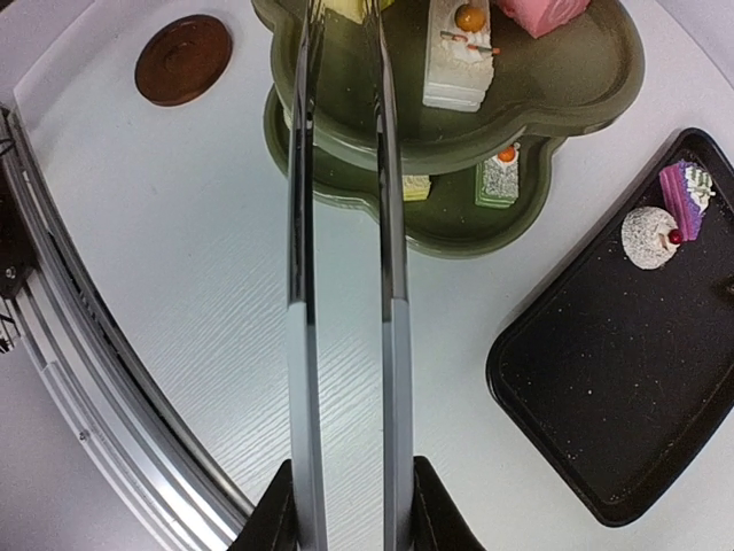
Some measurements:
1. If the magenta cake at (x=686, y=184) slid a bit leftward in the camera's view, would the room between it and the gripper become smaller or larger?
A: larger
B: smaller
B
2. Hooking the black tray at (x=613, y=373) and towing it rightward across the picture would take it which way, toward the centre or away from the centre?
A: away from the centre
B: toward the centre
A
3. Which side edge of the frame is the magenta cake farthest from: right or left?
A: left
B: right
A
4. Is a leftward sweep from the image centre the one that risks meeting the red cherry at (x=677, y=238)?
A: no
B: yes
A
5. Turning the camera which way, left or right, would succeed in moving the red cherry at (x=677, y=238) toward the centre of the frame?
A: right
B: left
A
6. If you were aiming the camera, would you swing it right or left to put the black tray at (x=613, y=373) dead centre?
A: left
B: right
B
